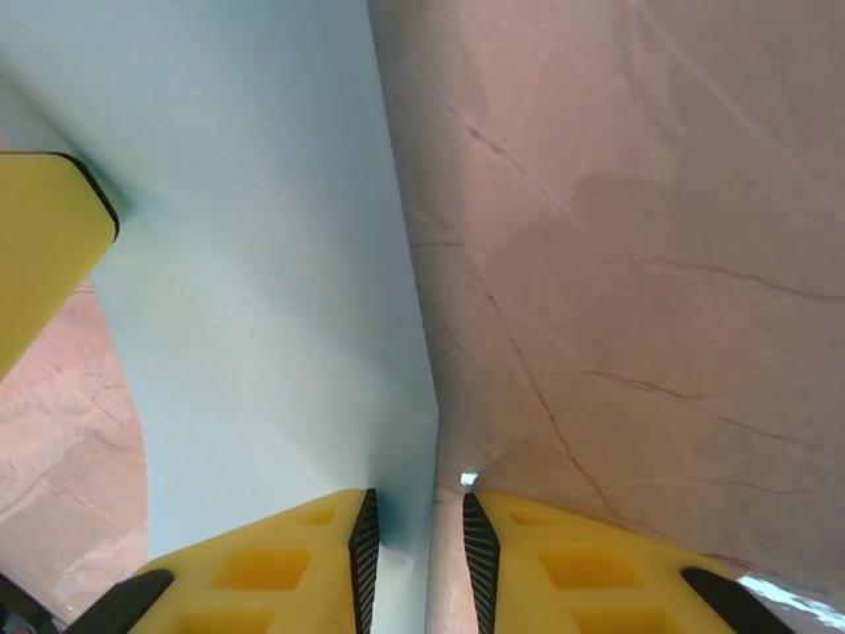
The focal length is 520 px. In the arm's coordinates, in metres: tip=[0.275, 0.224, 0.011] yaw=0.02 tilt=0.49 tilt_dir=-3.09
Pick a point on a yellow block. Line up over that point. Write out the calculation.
Yellow block: at (57, 218)
Going straight down, the gripper lands at: (433, 501)
Gap right in the image ≈ -0.051 m
Gap up in the image ≈ 0.053 m
Image right, in the arm's axes = (cos(yaw), sin(yaw)) = (cos(0.02), sin(0.02)) = (1.000, 0.020)
Image up, in the arm's axes = (-sin(yaw), cos(yaw)) = (-0.020, 1.000)
Move = gap right × image right + gap up × image up = -0.051 × (1.000, 0.020) + 0.053 × (-0.020, 1.000) = (-0.052, 0.052) m
Goal = tip + move = (0.275, 0.224) + (-0.052, 0.052) = (0.223, 0.276) m
Length of the move = √((-0.052)² + 0.052²) = 0.074 m
Already lined up (within 0.02 m)? 0.074 ≥ 0.02, so no
